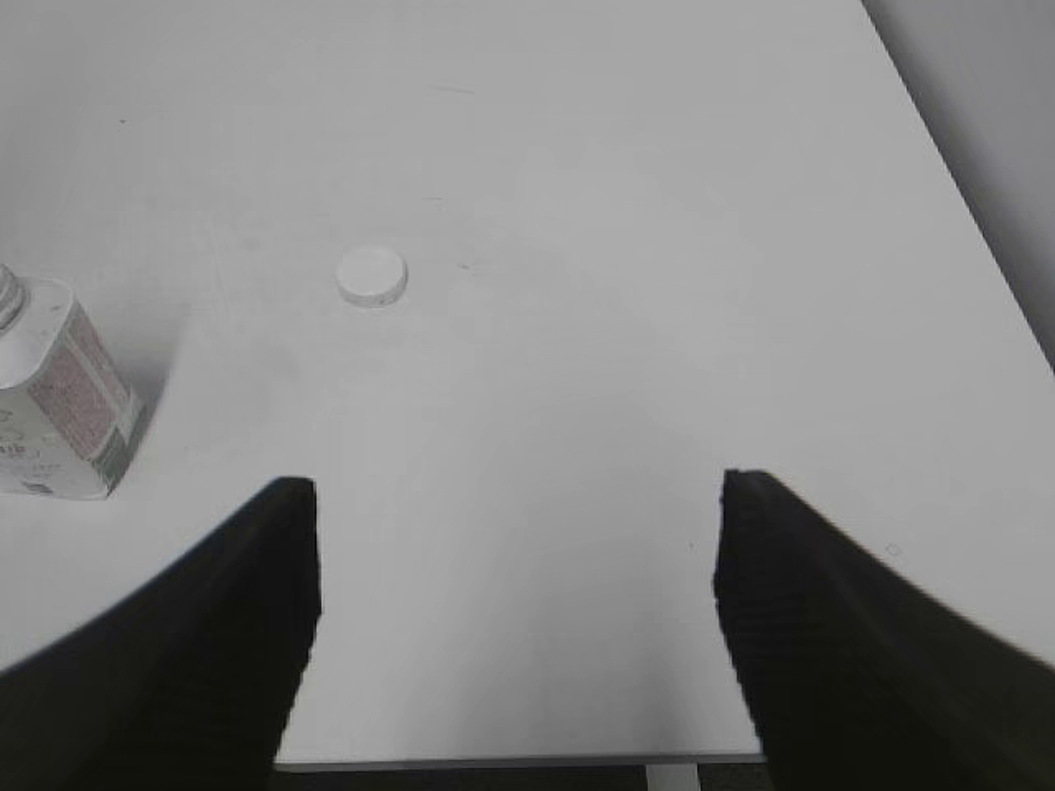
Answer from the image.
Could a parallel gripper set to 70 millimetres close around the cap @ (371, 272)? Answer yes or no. Yes.
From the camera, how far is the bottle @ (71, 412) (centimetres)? 34.5 centimetres.
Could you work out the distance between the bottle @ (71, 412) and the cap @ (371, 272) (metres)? 0.175 metres.
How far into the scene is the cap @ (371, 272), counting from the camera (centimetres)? 46.7 centimetres.
